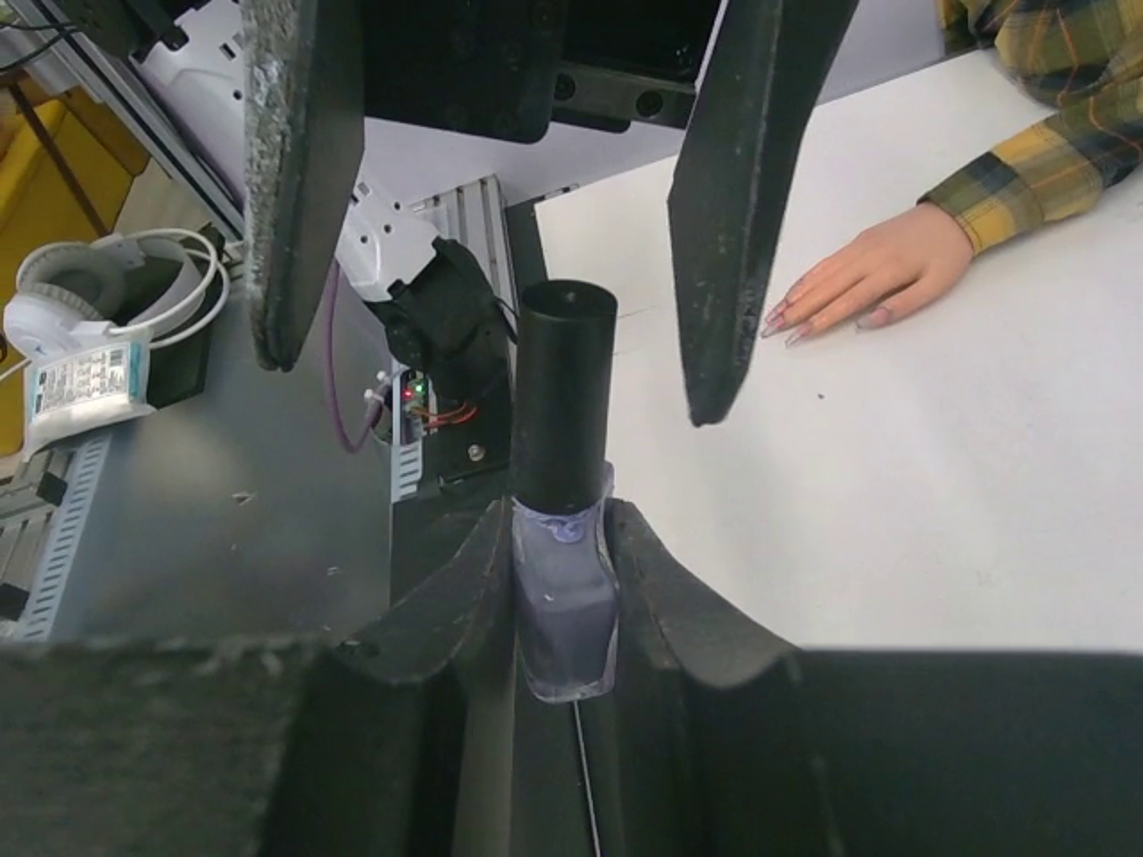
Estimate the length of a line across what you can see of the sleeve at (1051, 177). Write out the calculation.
True span ≈ 7.5 cm
Edges: (1026, 131), (1073, 215)
Span in pixels = √((1073 - 1026)² + (215 - 131)²) = 96 px
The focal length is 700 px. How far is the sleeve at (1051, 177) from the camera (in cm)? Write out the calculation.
Depth = focal length · true span / span in pixels = 700 · 7.5 / 96 = 54.7 cm
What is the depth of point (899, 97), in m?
0.69
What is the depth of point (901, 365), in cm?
51.8
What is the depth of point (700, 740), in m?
0.06
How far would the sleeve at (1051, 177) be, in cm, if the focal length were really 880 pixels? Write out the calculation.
Depth = focal length · true span / span in pixels = 880 · 7.5 / 96 = 68.8 cm
